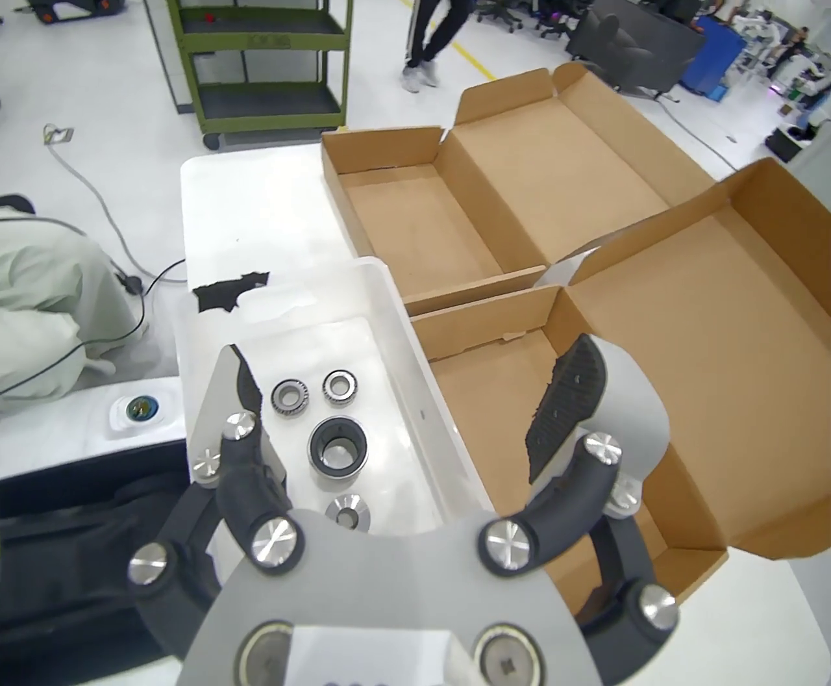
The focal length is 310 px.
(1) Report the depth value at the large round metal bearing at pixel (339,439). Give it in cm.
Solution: Looks like 30.7 cm.
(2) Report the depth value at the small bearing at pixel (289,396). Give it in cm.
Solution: Looks like 33.0 cm.
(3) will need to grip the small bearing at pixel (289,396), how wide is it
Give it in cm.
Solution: About 3.8 cm.
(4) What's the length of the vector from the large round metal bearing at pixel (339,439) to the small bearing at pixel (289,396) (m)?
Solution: About 0.073 m apart.
